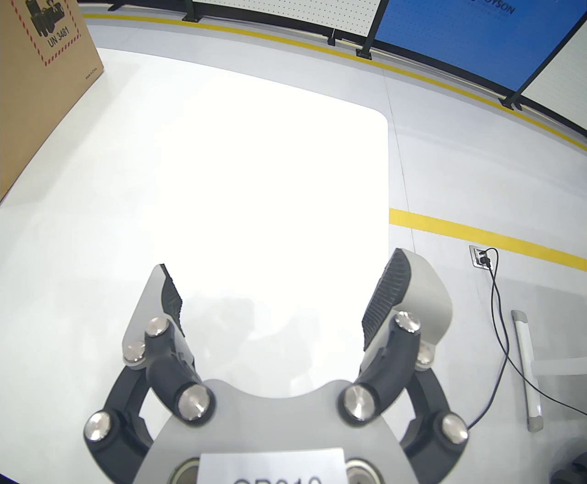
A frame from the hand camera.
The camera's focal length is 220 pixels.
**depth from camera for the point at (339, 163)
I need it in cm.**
I'd estimate 33.5cm.

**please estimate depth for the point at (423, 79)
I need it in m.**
The point at (423, 79) sits about 1.764m away.

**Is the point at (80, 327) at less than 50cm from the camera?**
Yes

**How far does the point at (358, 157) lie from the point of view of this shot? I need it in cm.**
Approximately 34.5cm.

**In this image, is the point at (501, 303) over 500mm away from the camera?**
Yes

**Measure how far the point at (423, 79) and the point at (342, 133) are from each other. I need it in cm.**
Close to 219.7cm.

